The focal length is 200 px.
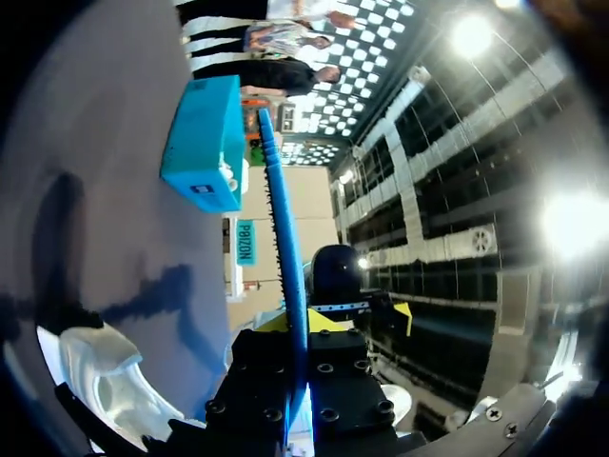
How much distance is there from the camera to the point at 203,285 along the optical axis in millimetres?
618

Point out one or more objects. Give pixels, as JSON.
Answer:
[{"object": "insole", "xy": [283, 248]}, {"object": "sneaker", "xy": [106, 381]}]

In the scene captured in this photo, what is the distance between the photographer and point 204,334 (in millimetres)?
542

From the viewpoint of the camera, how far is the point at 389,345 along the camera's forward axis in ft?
18.61

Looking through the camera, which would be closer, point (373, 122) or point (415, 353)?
point (415, 353)

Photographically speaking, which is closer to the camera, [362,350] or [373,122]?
[362,350]

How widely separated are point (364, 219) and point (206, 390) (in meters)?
7.36

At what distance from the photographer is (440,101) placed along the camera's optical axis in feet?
12.13

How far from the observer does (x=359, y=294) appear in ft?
0.87

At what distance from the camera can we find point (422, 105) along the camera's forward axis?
427.5 centimetres

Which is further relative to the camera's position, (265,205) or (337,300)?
(265,205)

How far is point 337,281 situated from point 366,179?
24.669 feet

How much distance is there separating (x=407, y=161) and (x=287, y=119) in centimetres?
397.1

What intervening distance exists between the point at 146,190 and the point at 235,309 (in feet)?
6.47

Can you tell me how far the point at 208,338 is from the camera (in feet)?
1.90

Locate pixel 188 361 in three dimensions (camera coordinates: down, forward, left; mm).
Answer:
(332, 382, 295)

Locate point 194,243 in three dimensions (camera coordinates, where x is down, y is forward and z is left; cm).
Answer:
(3.2, 56.6, 33.9)

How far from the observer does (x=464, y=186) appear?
3703mm
